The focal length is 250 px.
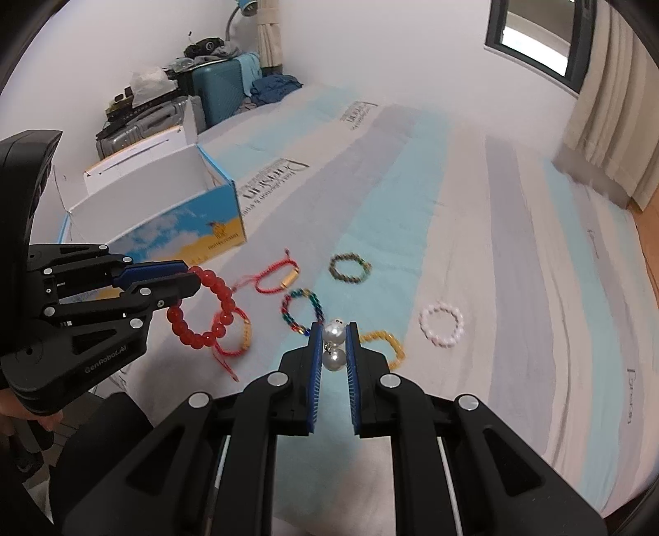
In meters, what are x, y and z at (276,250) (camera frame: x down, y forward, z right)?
(-0.030, 0.402, -0.097)

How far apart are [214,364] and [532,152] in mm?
1329

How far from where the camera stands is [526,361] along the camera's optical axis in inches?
11.50

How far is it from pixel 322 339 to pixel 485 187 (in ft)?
2.378

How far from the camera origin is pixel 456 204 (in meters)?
0.549

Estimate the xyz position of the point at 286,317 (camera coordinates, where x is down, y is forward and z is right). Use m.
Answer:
(0.065, 0.326, -0.066)

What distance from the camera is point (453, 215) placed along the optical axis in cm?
51.8

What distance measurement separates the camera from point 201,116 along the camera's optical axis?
31.58 inches

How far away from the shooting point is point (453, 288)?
37.7 centimetres

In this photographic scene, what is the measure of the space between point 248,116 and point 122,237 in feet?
2.765

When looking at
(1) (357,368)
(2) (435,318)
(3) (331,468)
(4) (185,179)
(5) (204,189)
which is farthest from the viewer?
(5) (204,189)

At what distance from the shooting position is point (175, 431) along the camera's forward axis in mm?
48

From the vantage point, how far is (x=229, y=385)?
0.262 m

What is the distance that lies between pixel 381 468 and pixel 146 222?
1.348ft

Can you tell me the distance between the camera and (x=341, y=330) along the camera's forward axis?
0.116 metres

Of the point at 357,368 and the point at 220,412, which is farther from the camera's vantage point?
the point at 357,368

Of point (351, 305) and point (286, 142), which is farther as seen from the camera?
point (286, 142)
